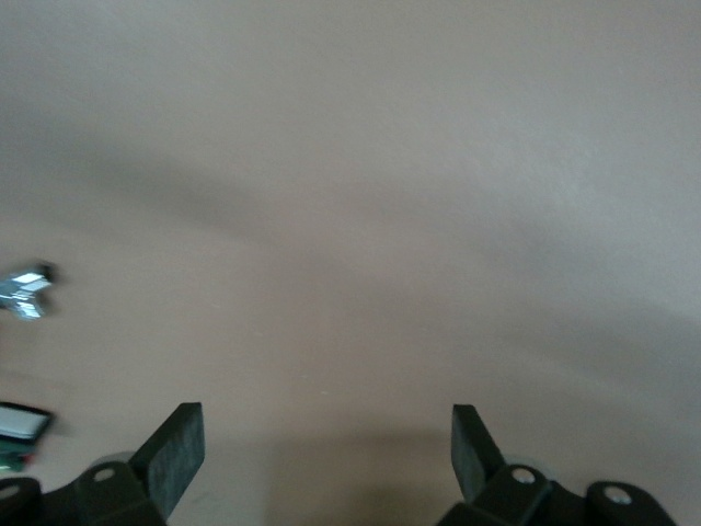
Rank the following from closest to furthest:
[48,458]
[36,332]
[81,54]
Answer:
[81,54] → [36,332] → [48,458]

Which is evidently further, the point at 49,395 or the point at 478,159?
the point at 49,395

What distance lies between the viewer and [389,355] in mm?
385

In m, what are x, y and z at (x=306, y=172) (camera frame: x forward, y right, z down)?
(0.322, -0.036, -0.072)

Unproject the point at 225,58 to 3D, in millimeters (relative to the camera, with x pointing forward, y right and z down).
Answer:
(291, -89, -144)

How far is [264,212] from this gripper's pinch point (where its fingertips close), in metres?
0.205

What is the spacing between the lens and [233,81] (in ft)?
0.972

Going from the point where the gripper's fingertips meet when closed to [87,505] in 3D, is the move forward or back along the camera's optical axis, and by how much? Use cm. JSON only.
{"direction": "back", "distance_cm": 7.1}

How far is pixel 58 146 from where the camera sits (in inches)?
11.84

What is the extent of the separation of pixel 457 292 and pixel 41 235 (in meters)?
0.335

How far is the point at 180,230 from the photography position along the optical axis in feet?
1.080

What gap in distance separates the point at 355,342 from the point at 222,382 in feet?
0.409

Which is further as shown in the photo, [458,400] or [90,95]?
[458,400]

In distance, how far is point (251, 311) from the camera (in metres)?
0.359

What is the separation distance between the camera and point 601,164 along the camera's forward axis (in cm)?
34.0

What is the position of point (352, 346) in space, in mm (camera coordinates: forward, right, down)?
(379, -2, 71)

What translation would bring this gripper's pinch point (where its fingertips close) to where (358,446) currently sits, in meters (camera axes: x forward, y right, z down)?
(0.255, 0.015, 0.115)

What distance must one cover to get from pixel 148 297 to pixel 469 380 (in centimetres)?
29.6

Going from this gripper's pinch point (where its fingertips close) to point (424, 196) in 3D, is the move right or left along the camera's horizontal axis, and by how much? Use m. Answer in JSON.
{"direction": "right", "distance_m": 0.066}

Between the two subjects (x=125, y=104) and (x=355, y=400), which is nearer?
(x=125, y=104)

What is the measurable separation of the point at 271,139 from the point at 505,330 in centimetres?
26.2

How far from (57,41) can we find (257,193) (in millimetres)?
161

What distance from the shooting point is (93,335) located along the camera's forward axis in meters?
0.353

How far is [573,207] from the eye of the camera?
0.351 m

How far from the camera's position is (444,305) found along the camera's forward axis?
372mm

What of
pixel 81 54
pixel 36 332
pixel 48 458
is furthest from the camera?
pixel 48 458

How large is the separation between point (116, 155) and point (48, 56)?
0.071m
